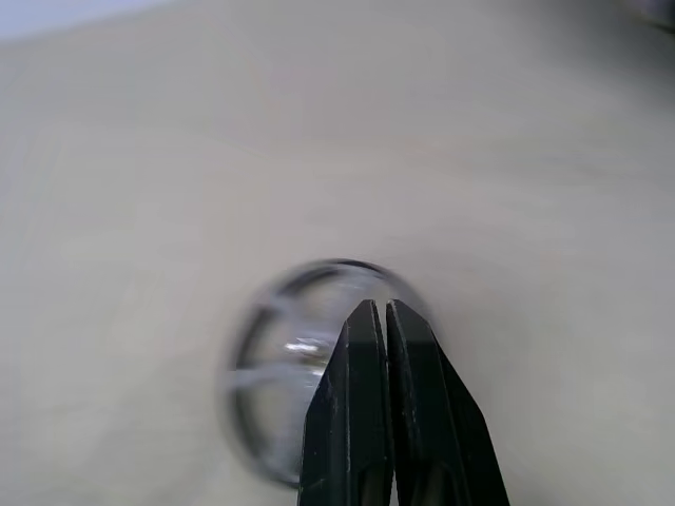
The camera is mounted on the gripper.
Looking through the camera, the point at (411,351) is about 75 millimetres away.
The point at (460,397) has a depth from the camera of 69 millimetres.
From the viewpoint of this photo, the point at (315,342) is 105 millimetres away.
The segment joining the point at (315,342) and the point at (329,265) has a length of 34 millimetres.
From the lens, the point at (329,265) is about 133 millimetres away.
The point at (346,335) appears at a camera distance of 81 millimetres.
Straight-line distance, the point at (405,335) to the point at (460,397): 15 millimetres.
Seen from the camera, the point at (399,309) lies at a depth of 89 millimetres.
